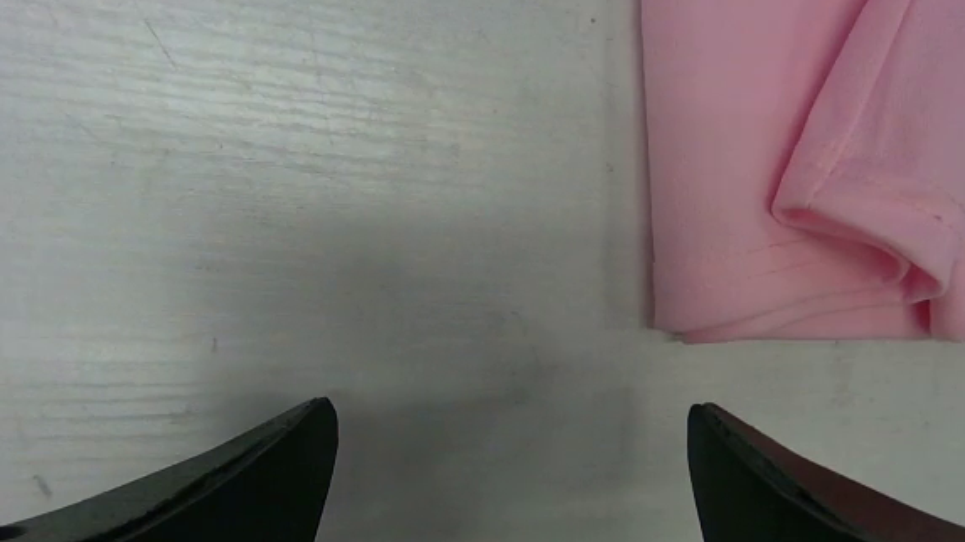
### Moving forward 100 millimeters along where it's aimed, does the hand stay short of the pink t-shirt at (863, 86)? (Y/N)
N.

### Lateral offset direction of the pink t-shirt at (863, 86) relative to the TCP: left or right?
Right.

